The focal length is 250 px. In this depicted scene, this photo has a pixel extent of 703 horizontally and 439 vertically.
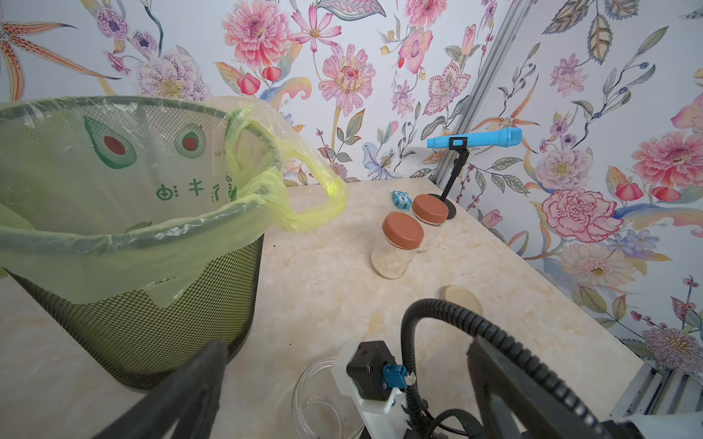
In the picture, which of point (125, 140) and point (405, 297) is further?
point (405, 297)

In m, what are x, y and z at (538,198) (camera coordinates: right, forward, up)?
(0.558, 0.721, 0.042)

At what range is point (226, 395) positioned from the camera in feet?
1.042

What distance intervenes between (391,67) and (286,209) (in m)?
0.560

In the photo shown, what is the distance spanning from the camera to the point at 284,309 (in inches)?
16.62

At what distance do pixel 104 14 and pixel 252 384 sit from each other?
558 millimetres

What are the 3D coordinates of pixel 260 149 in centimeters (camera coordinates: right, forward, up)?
(-10.0, 28.2, 6.9)

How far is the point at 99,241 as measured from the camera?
141 millimetres

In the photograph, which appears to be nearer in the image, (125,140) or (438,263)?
(125,140)

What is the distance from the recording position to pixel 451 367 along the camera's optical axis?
1.353 ft

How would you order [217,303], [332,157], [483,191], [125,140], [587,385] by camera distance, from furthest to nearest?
1. [483,191]
2. [332,157]
3. [587,385]
4. [125,140]
5. [217,303]

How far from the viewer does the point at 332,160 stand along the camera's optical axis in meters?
0.723

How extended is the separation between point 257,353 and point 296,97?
496mm

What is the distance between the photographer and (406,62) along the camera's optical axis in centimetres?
65.5

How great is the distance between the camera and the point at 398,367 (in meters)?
0.191

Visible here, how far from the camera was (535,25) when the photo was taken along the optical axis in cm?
68.4

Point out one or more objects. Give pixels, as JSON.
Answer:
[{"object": "open jar", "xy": [319, 402]}]

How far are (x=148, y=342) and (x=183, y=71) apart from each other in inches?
17.31
